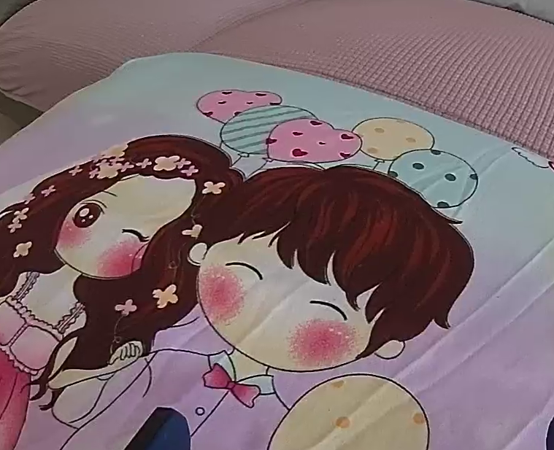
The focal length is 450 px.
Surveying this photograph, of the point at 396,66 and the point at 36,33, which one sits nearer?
the point at 396,66

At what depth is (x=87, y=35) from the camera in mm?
679

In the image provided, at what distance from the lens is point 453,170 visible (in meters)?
0.279

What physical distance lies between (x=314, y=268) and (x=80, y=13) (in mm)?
805

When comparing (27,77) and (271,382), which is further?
(27,77)

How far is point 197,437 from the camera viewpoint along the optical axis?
0.168 meters

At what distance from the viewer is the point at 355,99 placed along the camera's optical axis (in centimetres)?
35.8

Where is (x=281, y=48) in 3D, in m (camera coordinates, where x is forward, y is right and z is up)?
(0.478, -0.002, 0.198)

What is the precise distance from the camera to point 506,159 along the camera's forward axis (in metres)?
0.291

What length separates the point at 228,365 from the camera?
191mm

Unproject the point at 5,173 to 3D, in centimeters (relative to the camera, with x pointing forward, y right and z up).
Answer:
(31.0, -21.9, 4.8)

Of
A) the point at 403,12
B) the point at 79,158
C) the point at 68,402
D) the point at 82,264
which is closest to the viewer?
the point at 68,402

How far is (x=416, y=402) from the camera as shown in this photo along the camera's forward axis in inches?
6.65

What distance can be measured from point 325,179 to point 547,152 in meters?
0.204

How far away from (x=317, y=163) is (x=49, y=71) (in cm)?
69.7

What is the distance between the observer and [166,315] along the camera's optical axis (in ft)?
0.694

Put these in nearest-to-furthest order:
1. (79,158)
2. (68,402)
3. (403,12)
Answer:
(68,402)
(79,158)
(403,12)

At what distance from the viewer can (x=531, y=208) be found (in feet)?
0.818

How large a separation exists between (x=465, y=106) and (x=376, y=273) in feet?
0.767

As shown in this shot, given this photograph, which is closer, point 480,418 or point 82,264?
point 480,418

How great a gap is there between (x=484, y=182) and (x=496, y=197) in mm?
15

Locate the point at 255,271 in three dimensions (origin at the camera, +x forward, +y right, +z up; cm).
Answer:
(22.2, -1.1, -2.3)

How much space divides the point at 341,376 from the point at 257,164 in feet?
0.493
